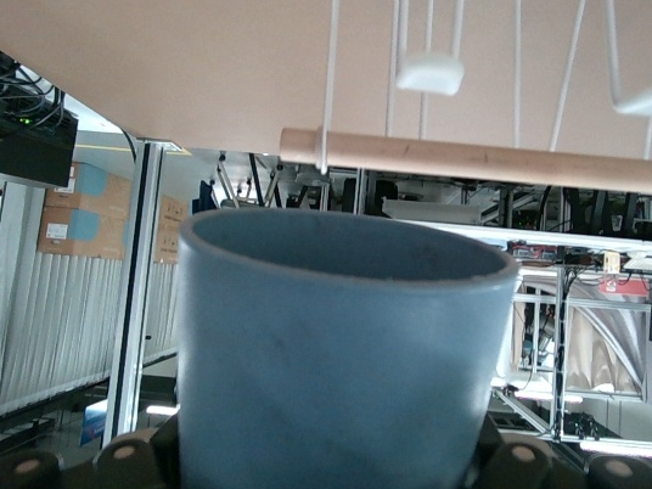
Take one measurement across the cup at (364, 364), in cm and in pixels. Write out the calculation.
True size ≈ 6.2 cm
Opposite edges: (178, 364), (495, 364)
Size in pixels = 495 − 178 = 317 px
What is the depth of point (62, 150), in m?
0.785
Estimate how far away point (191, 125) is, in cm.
76.1
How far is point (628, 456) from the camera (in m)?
0.109
